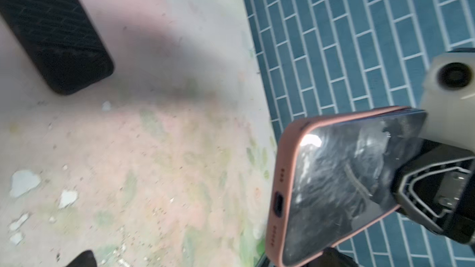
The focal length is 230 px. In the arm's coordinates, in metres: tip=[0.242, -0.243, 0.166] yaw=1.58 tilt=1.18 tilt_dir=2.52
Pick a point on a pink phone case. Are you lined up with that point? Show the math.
Pink phone case: at (300, 127)
Spot straight below the gripper: (39, 244)
Offset right in the picture ≈ 0.007 m
Offset up in the picture ≈ 0.047 m
Picture right, in the arm's axes = (cos(yaw), sin(yaw)) = (cos(1.58), sin(1.58)) = (-0.009, 1.000)
Picture up, in the arm's axes = (-sin(yaw), cos(yaw)) = (-1.000, -0.009)
Move = offset right * picture right + offset up * picture up = 0.007 * (-0.009, 1.000) + 0.047 * (-1.000, -0.009) = (-0.047, 0.007) m
New position = tip + move = (0.242, -0.243) + (-0.047, 0.007) = (0.195, -0.236) m
Distance to move = sqrt((-0.047)^2 + 0.007^2) = 0.048 m
Lined up (within 0.02 m)? 0.048 >= 0.02, so no
